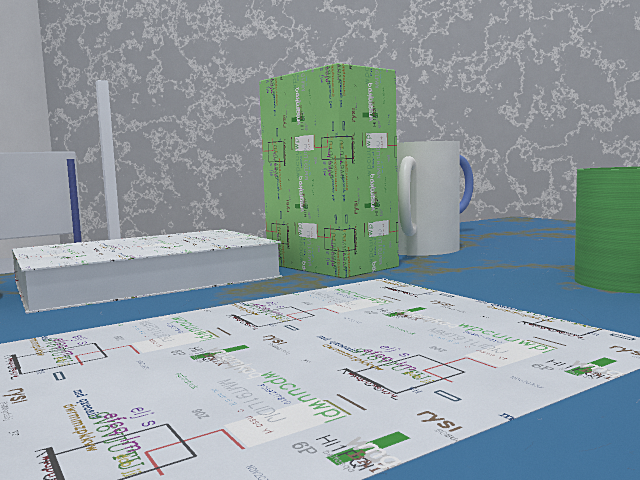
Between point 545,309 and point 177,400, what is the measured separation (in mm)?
212

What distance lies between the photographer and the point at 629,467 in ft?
0.52

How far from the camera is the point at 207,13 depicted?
4.01m

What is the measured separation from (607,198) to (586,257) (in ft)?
0.14

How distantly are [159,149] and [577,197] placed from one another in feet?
13.51

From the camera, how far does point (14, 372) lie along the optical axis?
0.25 m

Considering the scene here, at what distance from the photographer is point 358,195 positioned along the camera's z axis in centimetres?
43.4

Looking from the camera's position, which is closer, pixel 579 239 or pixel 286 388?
pixel 286 388

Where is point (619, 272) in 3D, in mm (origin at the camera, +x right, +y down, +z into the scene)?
(185, 20, 358)

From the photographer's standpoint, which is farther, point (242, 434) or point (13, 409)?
point (13, 409)

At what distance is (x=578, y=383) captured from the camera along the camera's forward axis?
0.713ft

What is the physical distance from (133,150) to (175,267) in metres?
4.13

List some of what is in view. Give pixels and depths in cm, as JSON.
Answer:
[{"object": "box", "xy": [331, 169], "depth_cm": 42.7}, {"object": "book", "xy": [139, 267], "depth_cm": 39.0}]

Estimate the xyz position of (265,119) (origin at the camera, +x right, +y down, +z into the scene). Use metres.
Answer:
(-0.045, -0.101, 0.482)

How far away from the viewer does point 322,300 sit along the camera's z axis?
1.192 ft

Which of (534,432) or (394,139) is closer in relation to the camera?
(534,432)

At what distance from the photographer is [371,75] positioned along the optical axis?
0.43m

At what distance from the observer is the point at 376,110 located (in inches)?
17.32
